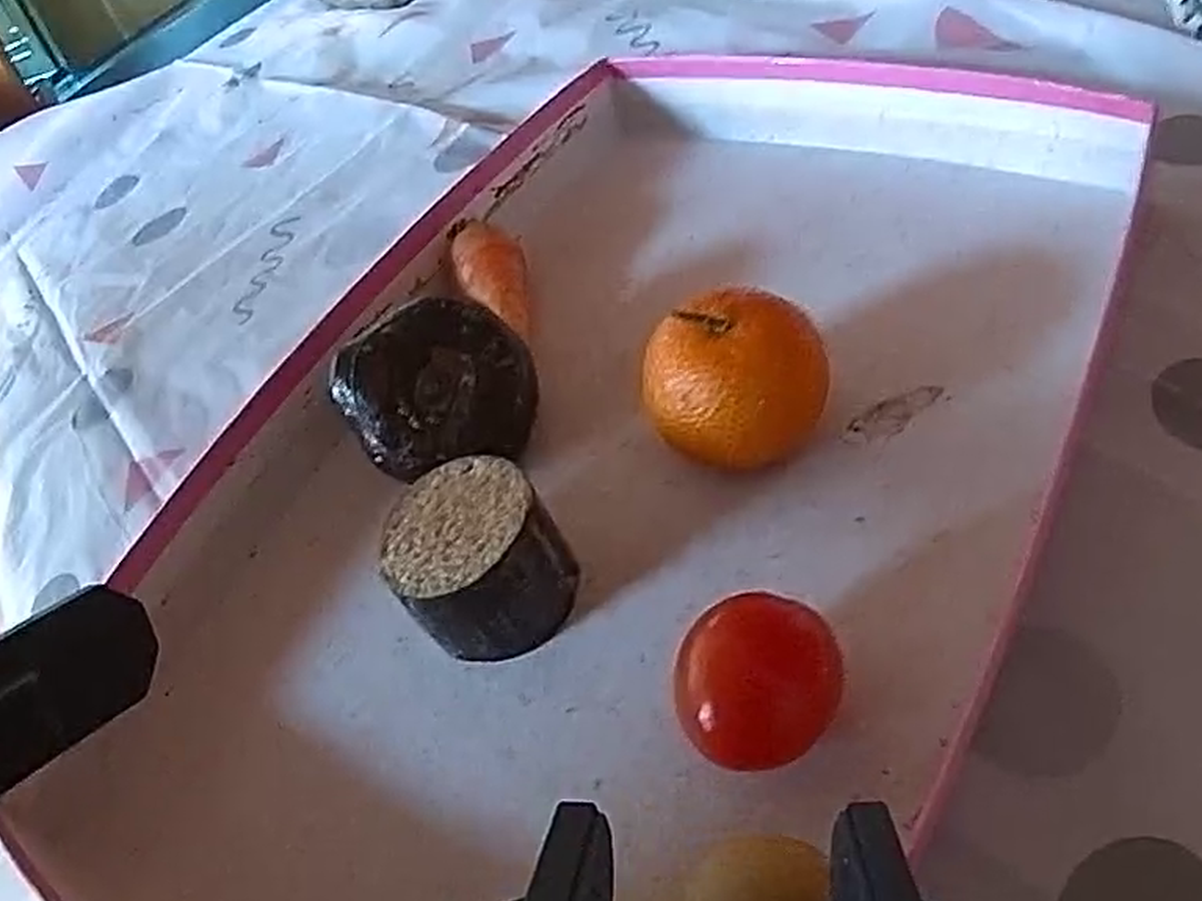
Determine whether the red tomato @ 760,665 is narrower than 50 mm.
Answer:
Yes.
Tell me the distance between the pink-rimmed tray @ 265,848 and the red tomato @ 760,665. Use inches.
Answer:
4.5 in.
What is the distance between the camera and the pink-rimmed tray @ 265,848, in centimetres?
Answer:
18.1 cm.
